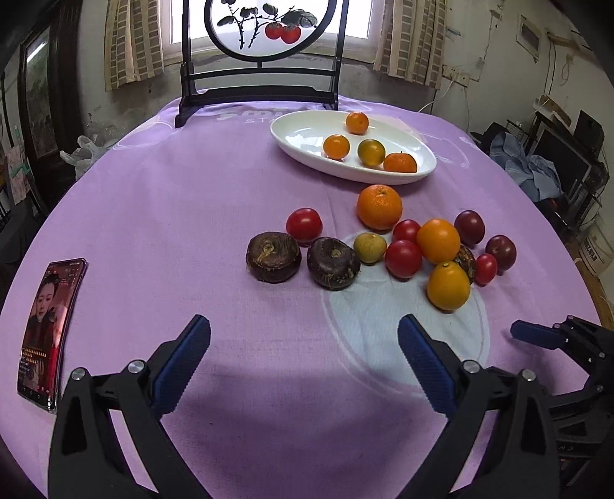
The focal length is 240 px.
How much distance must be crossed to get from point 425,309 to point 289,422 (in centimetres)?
13.3

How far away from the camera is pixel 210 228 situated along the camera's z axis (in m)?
0.209

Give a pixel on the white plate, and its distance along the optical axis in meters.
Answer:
(307, 132), 0.364 meters

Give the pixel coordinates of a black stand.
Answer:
(265, 27)

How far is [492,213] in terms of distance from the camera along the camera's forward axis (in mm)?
278

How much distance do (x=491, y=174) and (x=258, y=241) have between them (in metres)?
0.514

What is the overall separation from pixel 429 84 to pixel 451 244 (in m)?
1.058

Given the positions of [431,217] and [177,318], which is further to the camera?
[431,217]

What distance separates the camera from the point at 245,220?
21.9cm

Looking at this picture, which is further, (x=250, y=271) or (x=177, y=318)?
(x=250, y=271)

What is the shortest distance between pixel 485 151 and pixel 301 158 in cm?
121.4

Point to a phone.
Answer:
(48,329)

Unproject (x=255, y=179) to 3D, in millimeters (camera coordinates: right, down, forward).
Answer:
(-57, -87, 267)

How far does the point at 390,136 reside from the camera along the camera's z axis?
1.249 feet

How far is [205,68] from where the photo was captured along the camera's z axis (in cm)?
79.7

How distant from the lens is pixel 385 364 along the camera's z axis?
0.140 m

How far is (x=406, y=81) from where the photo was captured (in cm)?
87.3

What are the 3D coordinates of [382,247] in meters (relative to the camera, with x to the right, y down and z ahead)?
(0.064, -0.004, 0.185)

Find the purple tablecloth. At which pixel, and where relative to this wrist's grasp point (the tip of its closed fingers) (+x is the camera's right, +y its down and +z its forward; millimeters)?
(153, 200), offset (-175, -96, 99)

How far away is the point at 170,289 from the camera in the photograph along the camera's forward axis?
0.534 ft

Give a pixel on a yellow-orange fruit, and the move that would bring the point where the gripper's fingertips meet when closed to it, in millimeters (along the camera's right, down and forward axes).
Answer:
(448,286), offset (108, -10, 21)

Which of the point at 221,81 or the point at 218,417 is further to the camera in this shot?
the point at 221,81
